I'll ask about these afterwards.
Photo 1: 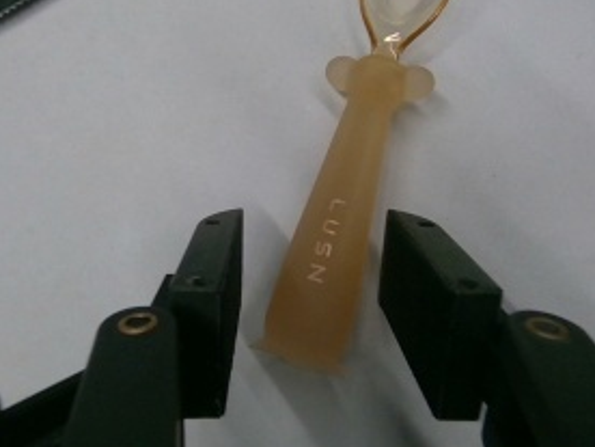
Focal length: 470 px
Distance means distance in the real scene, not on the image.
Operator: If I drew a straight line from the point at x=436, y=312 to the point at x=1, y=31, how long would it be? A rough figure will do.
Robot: approx. 0.16 m
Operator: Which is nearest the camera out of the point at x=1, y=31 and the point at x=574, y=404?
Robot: the point at x=574, y=404
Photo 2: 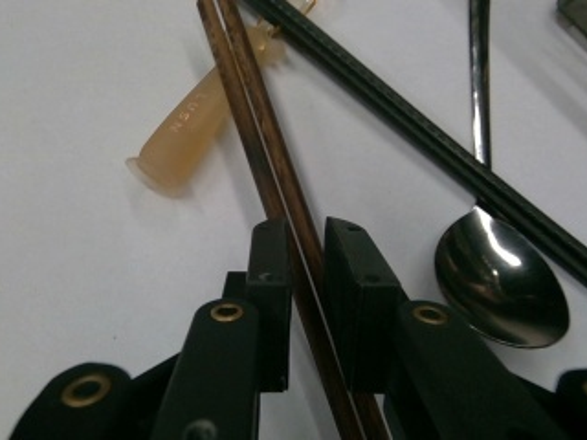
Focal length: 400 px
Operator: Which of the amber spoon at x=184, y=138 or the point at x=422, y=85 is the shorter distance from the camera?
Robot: the amber spoon at x=184, y=138
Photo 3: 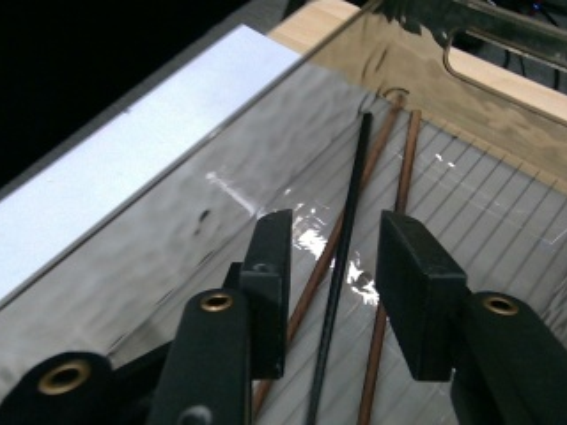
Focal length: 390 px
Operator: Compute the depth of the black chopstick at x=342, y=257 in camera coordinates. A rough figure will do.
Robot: approx. 0.21 m
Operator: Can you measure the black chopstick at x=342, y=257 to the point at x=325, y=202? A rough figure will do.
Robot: approx. 0.04 m
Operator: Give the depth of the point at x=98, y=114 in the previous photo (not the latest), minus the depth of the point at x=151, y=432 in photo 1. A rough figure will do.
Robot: 0.11 m
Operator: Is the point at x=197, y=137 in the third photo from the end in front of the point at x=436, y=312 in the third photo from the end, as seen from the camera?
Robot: no
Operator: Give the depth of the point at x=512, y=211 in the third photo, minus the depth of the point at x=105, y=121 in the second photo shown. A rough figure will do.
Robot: 0.05 m
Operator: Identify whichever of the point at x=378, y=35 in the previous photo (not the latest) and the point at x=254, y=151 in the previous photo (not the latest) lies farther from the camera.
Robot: the point at x=378, y=35 in the previous photo (not the latest)
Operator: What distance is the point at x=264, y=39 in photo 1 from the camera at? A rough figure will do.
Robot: approx. 0.13 m
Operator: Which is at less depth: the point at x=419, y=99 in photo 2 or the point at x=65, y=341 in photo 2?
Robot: the point at x=65, y=341 in photo 2
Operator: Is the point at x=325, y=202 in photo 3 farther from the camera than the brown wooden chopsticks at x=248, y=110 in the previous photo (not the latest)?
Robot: yes
